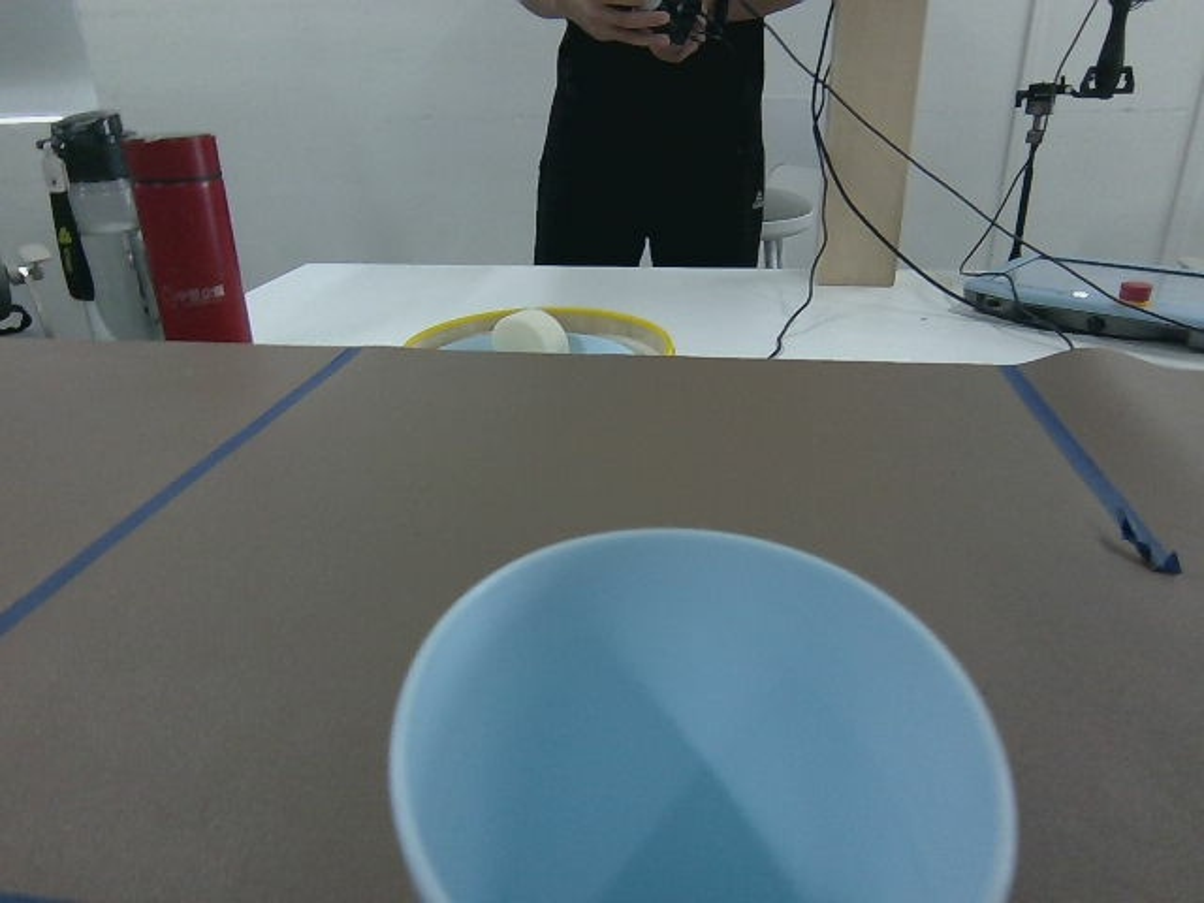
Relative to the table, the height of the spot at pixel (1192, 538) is 0.0 cm.
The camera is 18.1 cm above the table.
